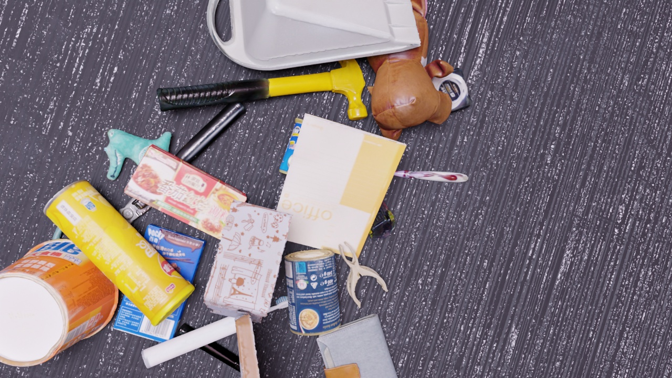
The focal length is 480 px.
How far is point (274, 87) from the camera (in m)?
0.682
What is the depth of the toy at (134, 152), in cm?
69.7
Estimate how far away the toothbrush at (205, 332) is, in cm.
70.1
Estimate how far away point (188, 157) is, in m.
0.690
